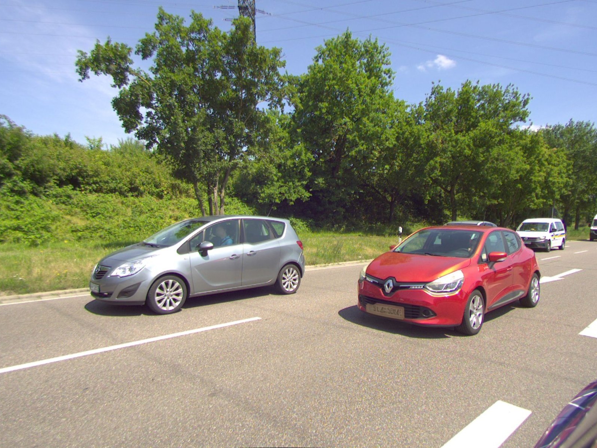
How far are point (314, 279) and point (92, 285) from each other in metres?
5.18

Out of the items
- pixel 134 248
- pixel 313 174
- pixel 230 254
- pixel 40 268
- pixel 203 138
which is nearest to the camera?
pixel 134 248

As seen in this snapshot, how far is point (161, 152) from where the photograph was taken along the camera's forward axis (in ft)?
38.8

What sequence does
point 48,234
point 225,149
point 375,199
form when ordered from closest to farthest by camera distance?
point 225,149
point 48,234
point 375,199

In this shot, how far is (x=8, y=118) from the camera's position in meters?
16.1

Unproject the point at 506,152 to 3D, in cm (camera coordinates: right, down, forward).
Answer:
(1189, -395, 2175)

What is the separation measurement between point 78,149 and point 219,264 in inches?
816

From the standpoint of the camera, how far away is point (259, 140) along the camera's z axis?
46.0ft

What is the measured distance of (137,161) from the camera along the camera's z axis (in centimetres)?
2301

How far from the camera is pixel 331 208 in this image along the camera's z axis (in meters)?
27.6

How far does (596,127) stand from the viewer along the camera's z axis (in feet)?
148

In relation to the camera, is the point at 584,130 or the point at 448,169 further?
the point at 584,130

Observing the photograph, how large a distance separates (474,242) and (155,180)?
787 inches

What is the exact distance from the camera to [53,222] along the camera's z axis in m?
15.4

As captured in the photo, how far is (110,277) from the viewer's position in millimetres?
5624

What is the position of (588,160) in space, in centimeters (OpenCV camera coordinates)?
(3416, -719, 4522)

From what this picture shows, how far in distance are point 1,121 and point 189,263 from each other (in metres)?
15.8

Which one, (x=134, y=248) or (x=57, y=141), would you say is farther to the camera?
(x=57, y=141)

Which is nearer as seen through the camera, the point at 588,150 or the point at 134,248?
the point at 134,248

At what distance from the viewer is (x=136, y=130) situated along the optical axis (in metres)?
11.2

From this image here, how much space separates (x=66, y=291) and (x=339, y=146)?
2241cm

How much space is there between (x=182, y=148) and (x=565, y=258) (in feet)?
51.8

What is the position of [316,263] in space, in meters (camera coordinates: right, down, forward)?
(0.59, 1.27, 12.62)
